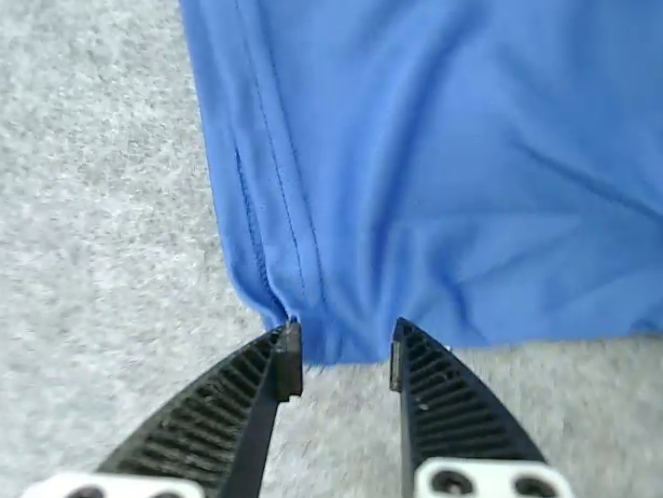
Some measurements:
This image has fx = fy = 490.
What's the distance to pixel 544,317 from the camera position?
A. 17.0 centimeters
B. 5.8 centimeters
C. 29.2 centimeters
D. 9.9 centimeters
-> A
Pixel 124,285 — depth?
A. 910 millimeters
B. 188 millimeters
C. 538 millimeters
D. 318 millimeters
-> B
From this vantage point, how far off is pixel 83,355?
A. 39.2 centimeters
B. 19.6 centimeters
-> B
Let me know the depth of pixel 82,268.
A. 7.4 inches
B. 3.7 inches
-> A
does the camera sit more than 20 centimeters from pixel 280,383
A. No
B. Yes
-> A
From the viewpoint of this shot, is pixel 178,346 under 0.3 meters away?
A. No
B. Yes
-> B
